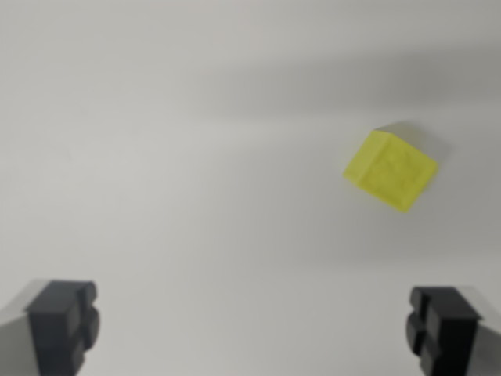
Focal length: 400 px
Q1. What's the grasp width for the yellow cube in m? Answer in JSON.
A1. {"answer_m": 0.070}

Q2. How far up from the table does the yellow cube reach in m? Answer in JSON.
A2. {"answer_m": 0.051}

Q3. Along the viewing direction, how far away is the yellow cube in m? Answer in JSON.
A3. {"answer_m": 0.366}

